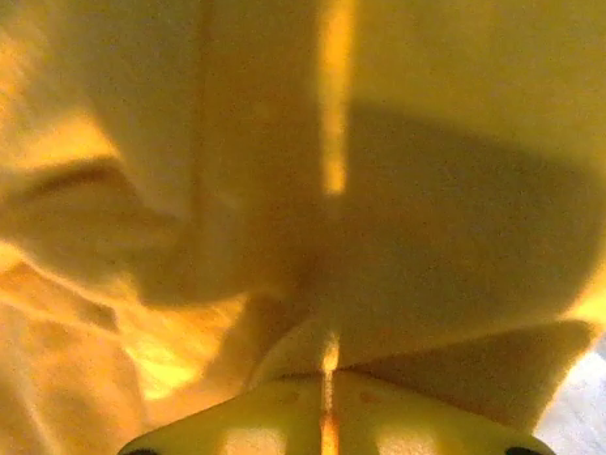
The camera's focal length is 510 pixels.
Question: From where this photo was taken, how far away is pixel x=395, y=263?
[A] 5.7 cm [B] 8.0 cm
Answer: [B]

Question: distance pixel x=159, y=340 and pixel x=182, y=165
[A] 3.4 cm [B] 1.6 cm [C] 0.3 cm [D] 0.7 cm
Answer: [A]

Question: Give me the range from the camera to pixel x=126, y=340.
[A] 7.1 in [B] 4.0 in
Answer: [B]

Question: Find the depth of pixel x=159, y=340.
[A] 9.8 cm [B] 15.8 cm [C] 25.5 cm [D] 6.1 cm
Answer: [A]

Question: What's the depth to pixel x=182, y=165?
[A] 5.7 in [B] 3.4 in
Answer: [B]

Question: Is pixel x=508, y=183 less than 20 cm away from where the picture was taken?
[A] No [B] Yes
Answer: [B]

